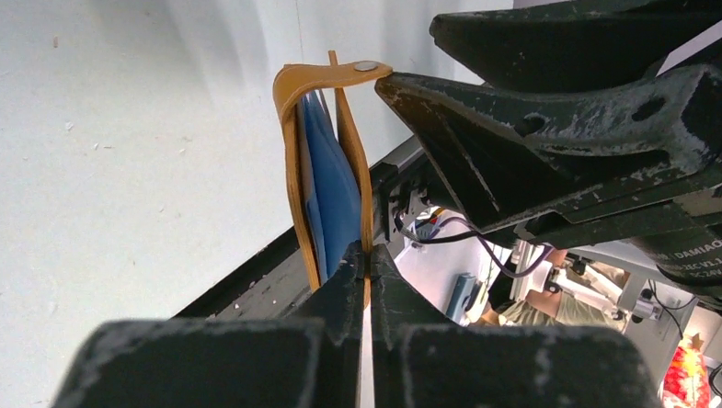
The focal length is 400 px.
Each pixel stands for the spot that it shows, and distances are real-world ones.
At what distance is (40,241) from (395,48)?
291mm

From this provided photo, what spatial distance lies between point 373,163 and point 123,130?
230mm

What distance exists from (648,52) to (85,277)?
0.849 ft

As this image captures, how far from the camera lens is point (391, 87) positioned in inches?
6.35

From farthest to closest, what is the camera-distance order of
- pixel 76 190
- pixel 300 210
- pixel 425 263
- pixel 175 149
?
pixel 425 263, pixel 175 149, pixel 76 190, pixel 300 210

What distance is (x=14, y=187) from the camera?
0.163 meters

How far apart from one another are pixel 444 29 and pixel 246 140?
13.7 cm

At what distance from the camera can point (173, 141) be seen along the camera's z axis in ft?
0.693

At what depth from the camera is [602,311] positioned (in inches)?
51.39

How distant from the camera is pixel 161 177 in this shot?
212 mm

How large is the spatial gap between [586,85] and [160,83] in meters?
0.195

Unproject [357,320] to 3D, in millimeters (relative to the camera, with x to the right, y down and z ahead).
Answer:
(-1, 23, 80)

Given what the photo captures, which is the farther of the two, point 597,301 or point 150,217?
point 597,301

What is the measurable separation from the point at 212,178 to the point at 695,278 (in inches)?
9.16

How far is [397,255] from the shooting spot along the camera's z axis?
1.582 feet

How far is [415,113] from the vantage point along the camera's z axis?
163 mm

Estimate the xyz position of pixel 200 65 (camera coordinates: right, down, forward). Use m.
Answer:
(-0.085, -0.073, 0.211)

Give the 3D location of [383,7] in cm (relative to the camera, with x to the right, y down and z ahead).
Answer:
(1.8, -16.0, 32.0)

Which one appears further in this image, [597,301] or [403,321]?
[597,301]

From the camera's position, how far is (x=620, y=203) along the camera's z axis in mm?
103

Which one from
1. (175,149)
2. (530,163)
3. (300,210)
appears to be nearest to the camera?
(530,163)

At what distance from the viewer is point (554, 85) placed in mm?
165
